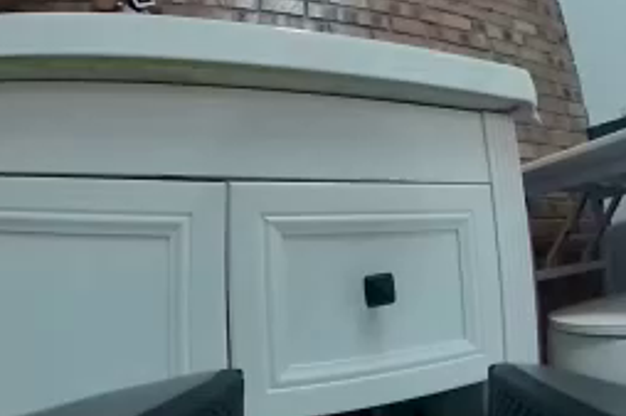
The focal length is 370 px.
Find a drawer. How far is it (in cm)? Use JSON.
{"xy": [319, 340], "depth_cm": 32.5}
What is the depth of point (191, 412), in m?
0.066
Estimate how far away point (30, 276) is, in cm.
25.9
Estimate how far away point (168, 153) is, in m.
0.319
